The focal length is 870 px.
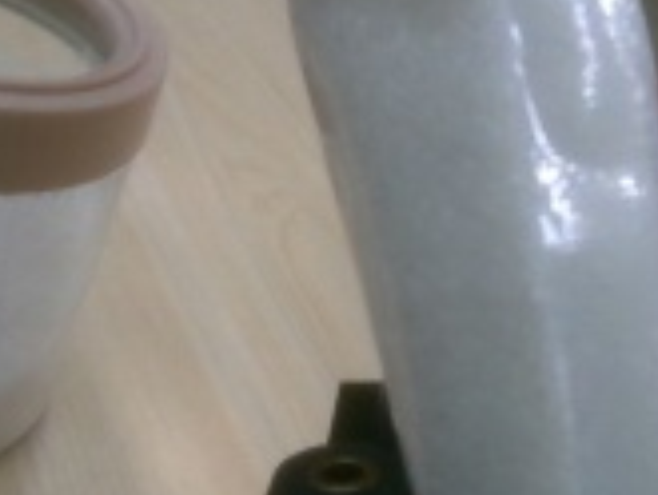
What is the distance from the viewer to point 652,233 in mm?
62

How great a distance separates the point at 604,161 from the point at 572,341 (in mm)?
13

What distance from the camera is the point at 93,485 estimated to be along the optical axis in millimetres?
202

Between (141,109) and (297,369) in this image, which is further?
(297,369)

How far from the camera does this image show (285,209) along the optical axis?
32.8cm

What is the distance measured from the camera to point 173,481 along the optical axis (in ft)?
0.696

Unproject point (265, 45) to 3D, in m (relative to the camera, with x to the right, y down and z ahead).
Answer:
(-0.030, -0.099, 0.438)

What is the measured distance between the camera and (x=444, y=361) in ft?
0.207

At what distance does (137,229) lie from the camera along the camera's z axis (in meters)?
0.283

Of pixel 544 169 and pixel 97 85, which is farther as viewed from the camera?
pixel 97 85

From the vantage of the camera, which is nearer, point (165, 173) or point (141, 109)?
point (141, 109)

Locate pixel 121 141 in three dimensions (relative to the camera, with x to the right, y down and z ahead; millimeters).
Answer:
(-35, -18, 157)

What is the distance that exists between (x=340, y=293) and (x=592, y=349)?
0.784 feet

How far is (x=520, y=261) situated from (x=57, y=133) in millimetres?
99

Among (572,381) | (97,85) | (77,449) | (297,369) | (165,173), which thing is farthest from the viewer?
(165,173)

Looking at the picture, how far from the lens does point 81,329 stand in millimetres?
241

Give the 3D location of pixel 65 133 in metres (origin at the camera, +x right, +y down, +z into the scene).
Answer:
(-0.040, -0.018, 0.142)

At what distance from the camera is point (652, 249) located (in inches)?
2.45

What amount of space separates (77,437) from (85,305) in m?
0.047

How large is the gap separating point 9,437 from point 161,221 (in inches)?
4.28

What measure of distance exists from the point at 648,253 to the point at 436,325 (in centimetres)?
1.7

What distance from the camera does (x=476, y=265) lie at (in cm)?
6.1

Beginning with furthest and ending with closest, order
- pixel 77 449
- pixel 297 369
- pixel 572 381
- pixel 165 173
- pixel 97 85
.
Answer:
pixel 165 173, pixel 297 369, pixel 77 449, pixel 97 85, pixel 572 381
